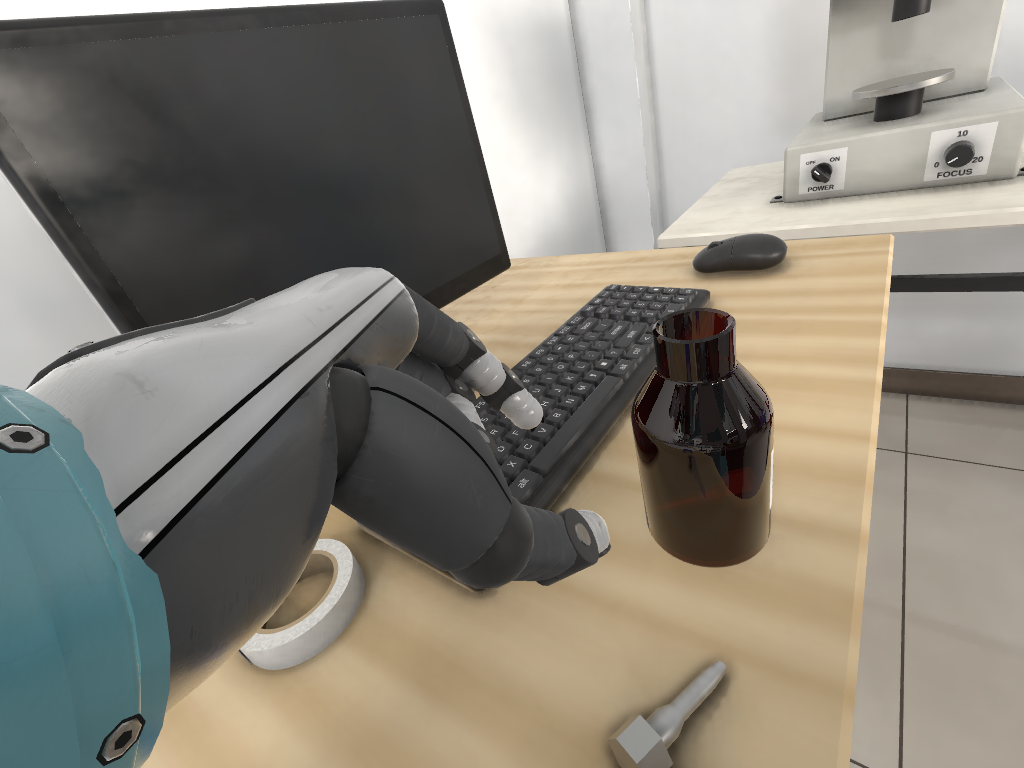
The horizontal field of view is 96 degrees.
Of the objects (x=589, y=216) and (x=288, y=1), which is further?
(x=589, y=216)

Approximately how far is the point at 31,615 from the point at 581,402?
1.250ft

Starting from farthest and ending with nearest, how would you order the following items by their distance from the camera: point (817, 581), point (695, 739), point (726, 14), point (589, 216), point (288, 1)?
point (589, 216), point (726, 14), point (288, 1), point (817, 581), point (695, 739)

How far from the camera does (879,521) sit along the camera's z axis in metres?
1.07

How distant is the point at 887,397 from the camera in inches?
55.15

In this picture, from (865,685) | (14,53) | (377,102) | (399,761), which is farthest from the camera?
(865,685)

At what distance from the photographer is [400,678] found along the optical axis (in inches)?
9.91

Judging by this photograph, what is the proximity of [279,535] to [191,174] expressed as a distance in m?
0.42

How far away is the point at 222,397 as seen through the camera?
0.205 ft

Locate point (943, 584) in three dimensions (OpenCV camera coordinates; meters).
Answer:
(0.857, 0.398, 0.921)

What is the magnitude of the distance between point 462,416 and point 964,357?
1.72 metres

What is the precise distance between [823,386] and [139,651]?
0.43 m

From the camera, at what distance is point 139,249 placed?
0.35 m

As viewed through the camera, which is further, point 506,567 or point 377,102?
point 377,102

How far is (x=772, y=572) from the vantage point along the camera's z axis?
250 mm

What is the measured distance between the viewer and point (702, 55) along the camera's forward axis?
1240mm

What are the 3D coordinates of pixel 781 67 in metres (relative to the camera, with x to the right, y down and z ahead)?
(0.677, -0.795, 1.164)

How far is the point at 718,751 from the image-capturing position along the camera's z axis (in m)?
0.19

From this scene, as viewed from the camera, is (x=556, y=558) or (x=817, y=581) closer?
(x=556, y=558)

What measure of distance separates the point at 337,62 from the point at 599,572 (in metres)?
0.49

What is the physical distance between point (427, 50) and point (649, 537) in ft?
1.75

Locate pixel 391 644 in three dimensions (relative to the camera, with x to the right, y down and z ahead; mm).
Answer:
(-70, 152, 270)

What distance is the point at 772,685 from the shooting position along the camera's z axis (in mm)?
206
